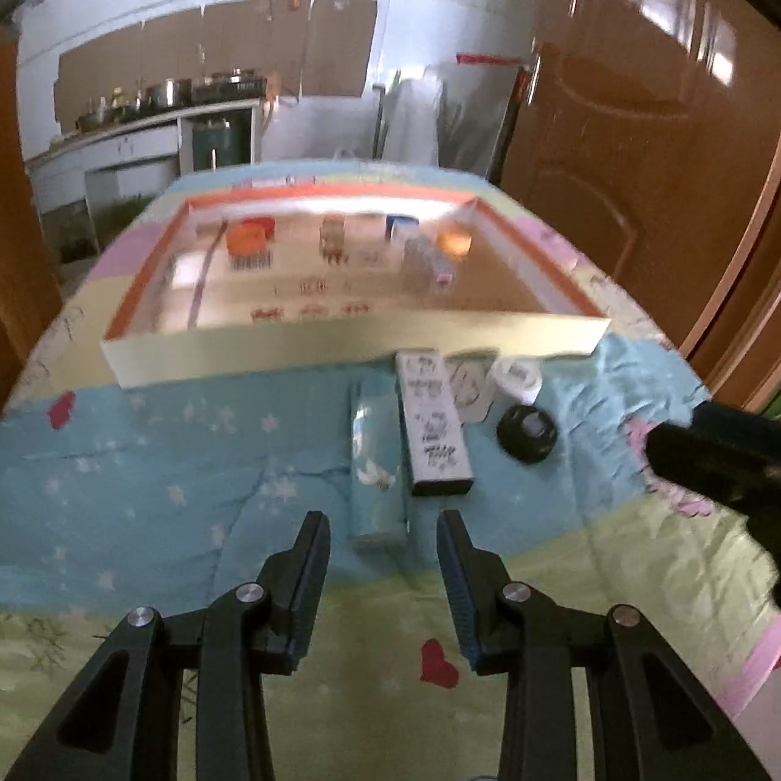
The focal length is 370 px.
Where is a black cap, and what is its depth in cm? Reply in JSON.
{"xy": [527, 426], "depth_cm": 16.7}
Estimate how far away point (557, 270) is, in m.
0.25
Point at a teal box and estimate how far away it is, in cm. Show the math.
Location: (375, 462)
Edge pixels: (351, 456), (402, 456)
Span in the image = 402 − 351 = 51 px
True span ≈ 2.1 cm
Depth = focal length × true span / span in the image = 370 × 2.1 / 51 = 15.2 cm
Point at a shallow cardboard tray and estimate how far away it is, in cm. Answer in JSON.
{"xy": [354, 350], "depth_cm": 18.6}
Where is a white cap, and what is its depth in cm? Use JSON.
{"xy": [515, 380], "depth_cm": 18.6}
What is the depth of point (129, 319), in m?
0.17
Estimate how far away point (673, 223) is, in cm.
42.8
